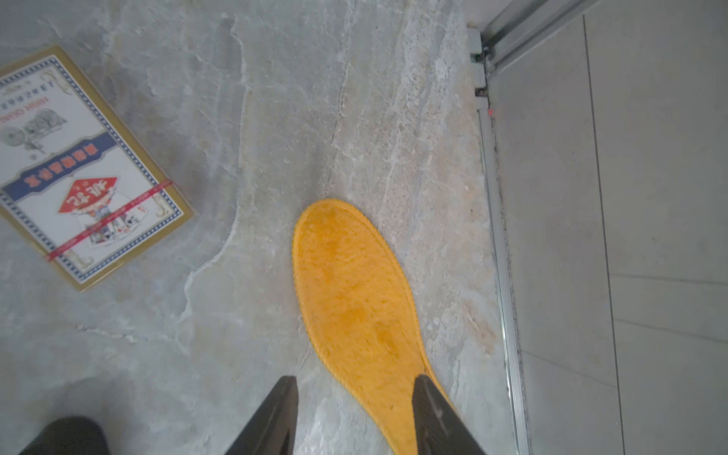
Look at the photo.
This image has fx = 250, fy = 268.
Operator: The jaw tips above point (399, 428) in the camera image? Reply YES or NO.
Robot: YES
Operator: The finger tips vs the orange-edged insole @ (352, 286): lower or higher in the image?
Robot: lower
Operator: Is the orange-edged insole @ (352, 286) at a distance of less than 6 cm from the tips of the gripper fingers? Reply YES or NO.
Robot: NO
